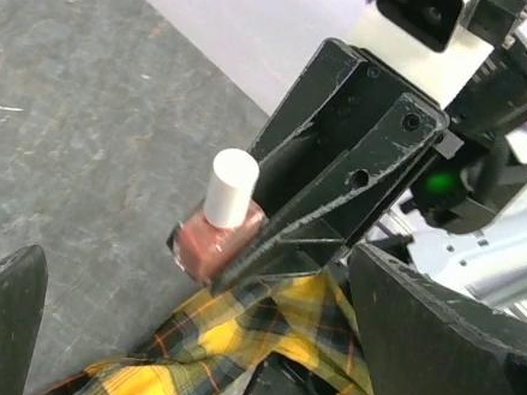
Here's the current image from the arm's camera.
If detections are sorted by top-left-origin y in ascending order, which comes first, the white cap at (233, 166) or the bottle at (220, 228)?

the white cap

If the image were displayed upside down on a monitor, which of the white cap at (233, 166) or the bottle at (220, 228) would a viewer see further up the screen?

the bottle

